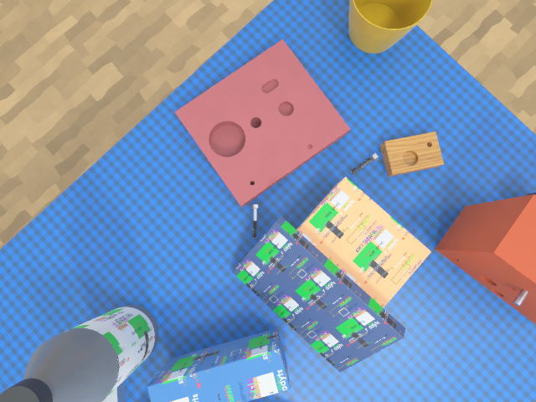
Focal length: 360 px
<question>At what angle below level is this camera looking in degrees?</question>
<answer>84 degrees</answer>
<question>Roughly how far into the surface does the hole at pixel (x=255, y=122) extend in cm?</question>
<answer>1.5 centimetres</answer>
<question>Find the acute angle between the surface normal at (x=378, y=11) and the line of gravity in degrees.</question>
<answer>0 degrees</answer>
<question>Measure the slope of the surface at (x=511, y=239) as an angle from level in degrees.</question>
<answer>0 degrees</answer>
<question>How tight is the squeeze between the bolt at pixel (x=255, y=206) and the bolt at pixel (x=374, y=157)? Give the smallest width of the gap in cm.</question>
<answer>11.3 centimetres</answer>
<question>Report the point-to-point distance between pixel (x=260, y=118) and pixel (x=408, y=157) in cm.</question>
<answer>17.9 centimetres</answer>
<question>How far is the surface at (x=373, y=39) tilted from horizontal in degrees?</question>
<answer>80 degrees</answer>
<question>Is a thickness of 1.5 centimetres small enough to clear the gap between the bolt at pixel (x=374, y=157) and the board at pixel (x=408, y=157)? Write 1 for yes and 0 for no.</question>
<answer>0</answer>
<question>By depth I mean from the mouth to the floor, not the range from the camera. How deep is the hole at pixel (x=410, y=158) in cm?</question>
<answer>0.6 centimetres</answer>
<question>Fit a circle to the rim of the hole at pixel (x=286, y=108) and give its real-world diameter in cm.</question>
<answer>1.8 centimetres</answer>
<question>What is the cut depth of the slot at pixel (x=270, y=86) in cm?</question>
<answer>0.5 centimetres</answer>
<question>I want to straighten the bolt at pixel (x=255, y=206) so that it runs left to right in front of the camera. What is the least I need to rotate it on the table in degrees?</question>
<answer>89 degrees</answer>
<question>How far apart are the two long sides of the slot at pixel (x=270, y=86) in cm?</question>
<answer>1.2 centimetres</answer>
